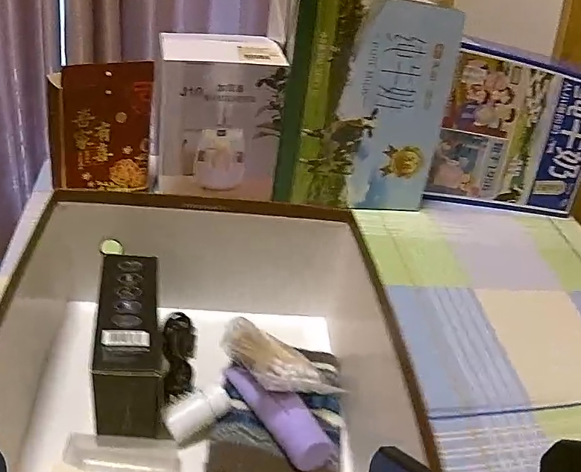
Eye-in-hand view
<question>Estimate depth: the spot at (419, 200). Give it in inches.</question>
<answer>Maybe 28.6 in.</answer>
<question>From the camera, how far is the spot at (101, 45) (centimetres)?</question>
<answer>Maybe 136.4 cm.</answer>
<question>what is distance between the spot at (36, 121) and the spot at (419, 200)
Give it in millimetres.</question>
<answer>Close to 1200 mm.</answer>
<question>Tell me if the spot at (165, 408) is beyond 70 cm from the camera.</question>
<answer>No.</answer>
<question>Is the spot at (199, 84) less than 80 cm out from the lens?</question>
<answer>Yes.</answer>
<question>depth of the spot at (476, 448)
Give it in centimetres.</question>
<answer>41.5 cm or so.</answer>
